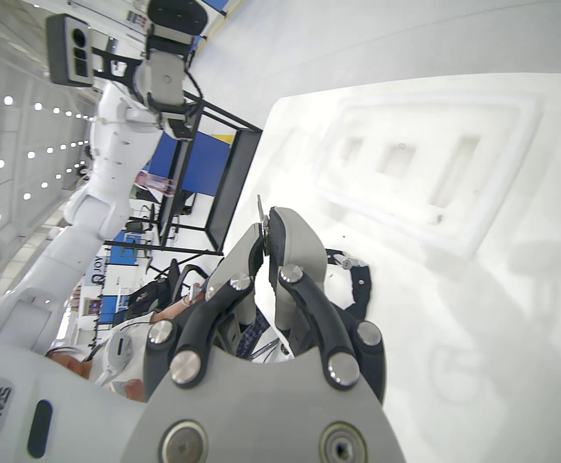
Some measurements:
camera depth of the tray near (482, 227) = 227 millimetres
Distance (the tray near (482, 227), the point at (353, 202)) = 185 millimetres
d(the point at (435, 328), the point at (384, 69)) = 1329 millimetres
the point at (353, 202) depth = 374 millimetres
the point at (342, 76) distance from lens = 1305 millimetres
d(the point at (380, 236), the point at (342, 76)) = 1380 millimetres
farther-by the point at (380, 236) vs the point at (467, 206) = 119 millimetres
